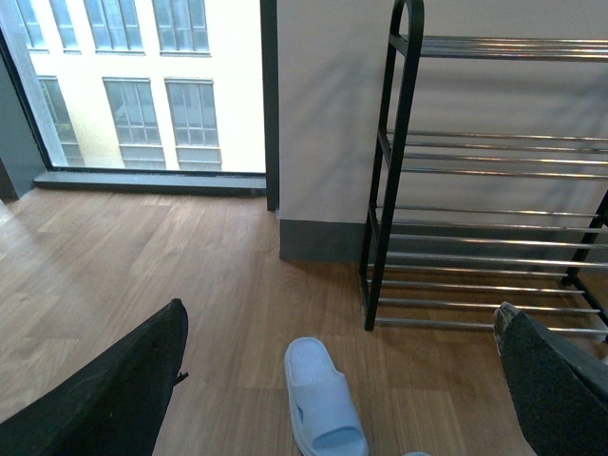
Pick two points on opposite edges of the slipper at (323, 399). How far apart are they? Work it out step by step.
Real size ≈ 9.3 cm
Edges: (291, 410), (349, 391)
Size in pixels = √((349 - 291)² + (410 - 391)²) = 61 px
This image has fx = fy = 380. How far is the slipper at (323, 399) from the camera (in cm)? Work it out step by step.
Distance = focal length × real size / size in pixels = 380 × 9.3 / 61 = 57.9 cm
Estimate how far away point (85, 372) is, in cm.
7.0
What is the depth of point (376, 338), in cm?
73.2
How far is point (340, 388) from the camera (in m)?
0.585
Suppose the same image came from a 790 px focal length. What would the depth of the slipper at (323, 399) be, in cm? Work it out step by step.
Distance = focal length × real size / size in pixels = 790 × 9.3 / 61 = 120.4 cm
